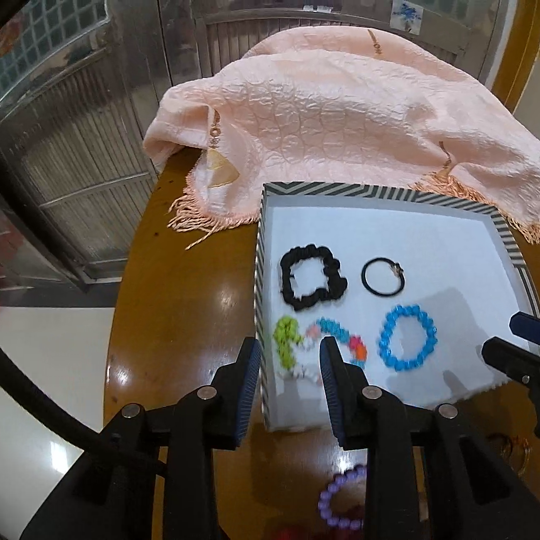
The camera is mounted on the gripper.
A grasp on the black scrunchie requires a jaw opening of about 5.8 cm.
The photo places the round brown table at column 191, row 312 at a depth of 22.3 cm.
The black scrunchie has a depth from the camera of 24.0 cm.
